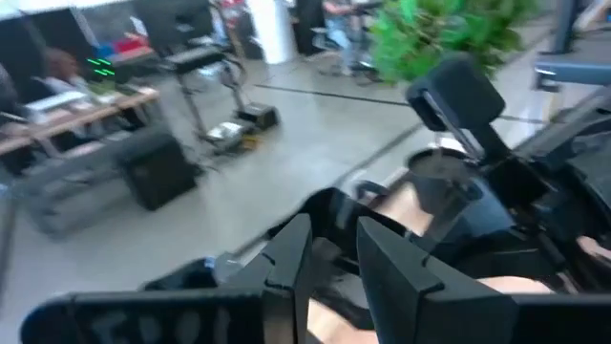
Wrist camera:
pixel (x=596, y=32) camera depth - 95 cm.
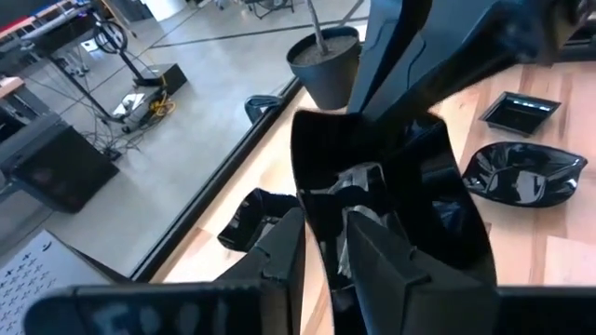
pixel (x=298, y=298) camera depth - 8 cm.
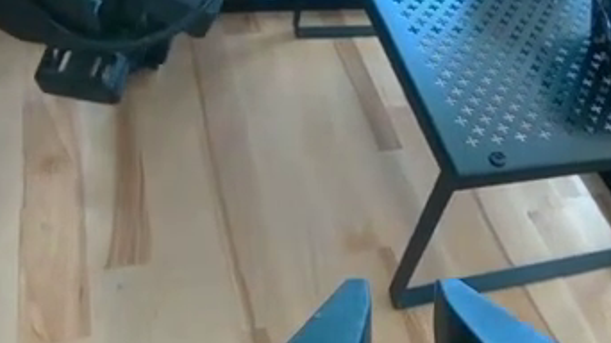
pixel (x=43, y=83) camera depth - 42 cm.
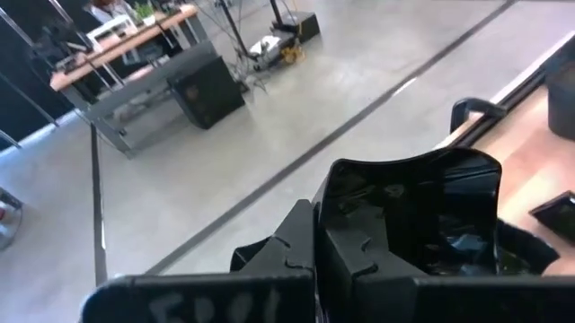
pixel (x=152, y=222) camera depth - 196 cm.
